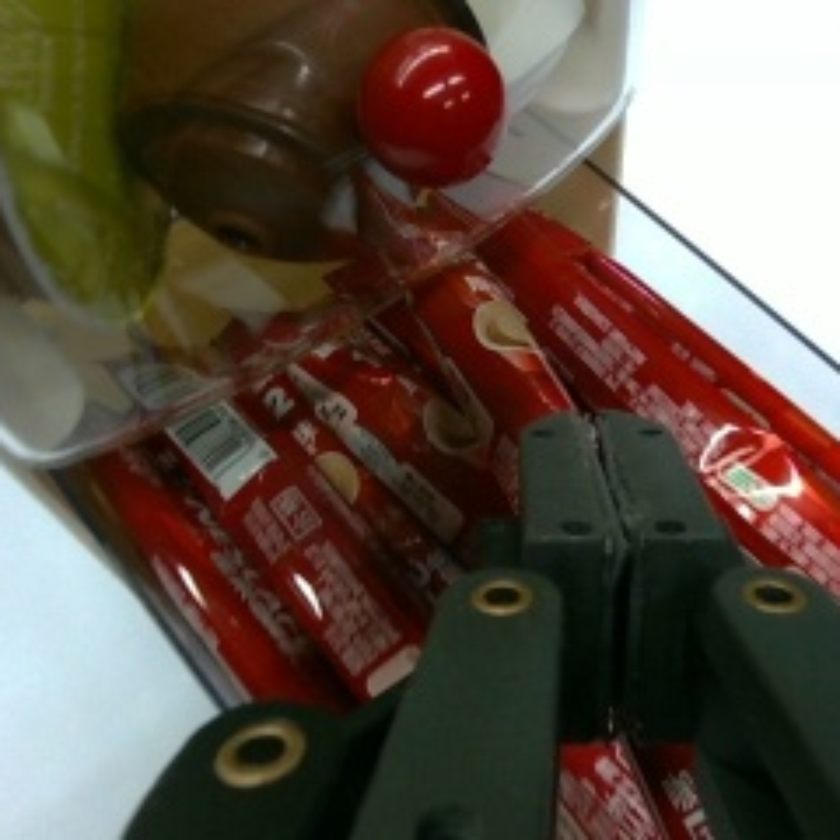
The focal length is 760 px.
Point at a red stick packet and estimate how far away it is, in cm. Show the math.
Location: (236, 617)
Edges: (183, 611), (246, 561)
Apparent size = √((246 − 183)² + (611 − 561)²) = 80 px
Actual size ≈ 1.4 cm
Depth = focal length × actual size ÷ apparent size = 760 × 1.4 ÷ 80 = 13.3 cm
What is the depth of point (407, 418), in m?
0.147
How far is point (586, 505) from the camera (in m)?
0.085
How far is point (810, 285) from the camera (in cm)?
25.9
